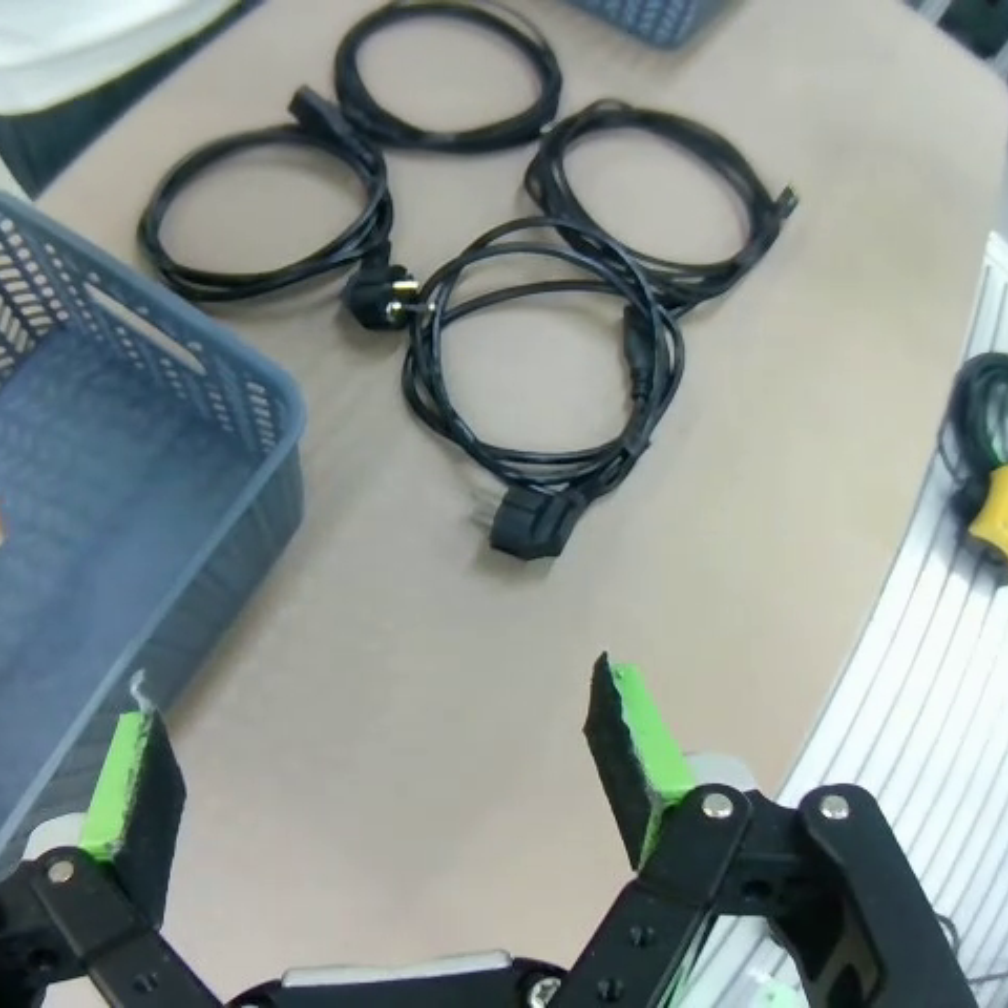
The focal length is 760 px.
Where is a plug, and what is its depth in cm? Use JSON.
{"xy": [534, 523], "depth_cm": 37.4}
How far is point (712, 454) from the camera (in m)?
0.418
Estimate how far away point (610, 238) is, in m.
0.417
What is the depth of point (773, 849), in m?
0.089
